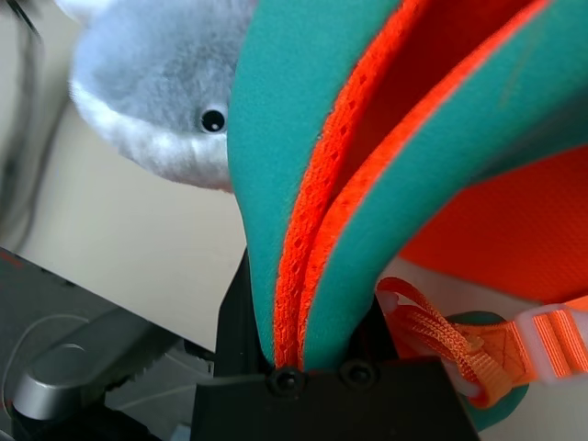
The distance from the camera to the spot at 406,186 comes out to 5.8cm.
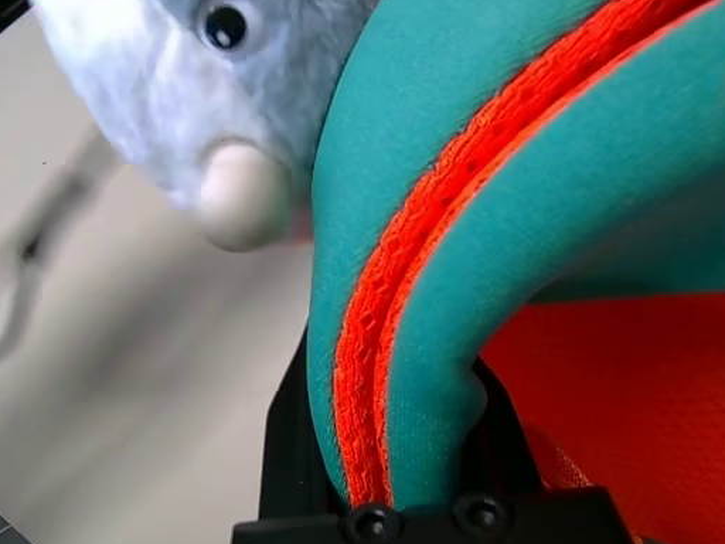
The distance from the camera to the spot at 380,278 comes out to 7.0cm.
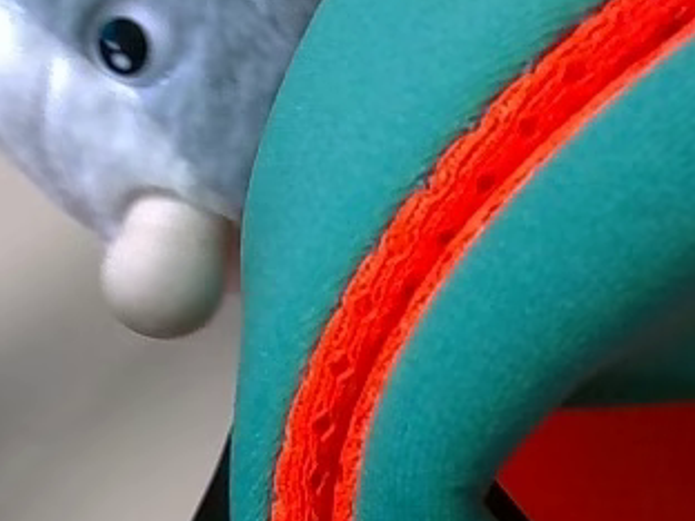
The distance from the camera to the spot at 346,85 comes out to 7.0cm.
